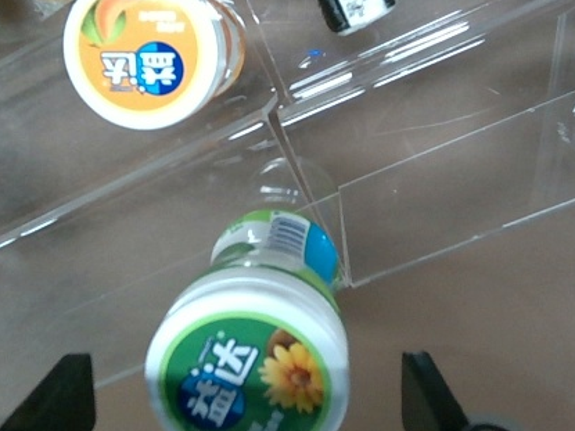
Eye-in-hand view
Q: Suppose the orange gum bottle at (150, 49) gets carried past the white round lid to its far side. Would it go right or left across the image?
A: right
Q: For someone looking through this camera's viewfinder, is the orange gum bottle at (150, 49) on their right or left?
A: left
